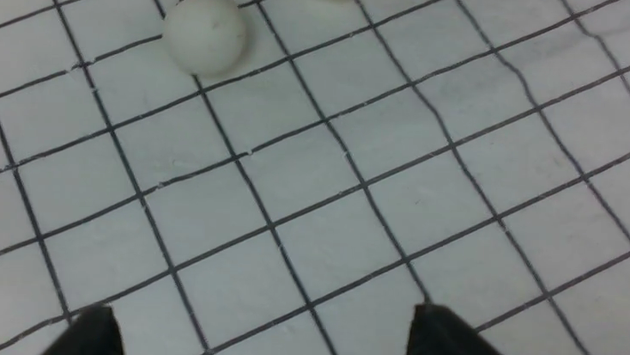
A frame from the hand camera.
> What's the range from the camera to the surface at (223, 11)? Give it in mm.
Depth: 354 mm.
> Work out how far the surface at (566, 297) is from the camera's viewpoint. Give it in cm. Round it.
About 35 cm from the camera.
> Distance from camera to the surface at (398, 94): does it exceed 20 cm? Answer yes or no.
Yes
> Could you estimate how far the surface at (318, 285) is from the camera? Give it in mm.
The surface at (318, 285) sits about 341 mm away.
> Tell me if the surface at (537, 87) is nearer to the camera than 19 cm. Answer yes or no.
No
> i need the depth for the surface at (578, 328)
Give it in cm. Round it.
Depth: 35 cm.
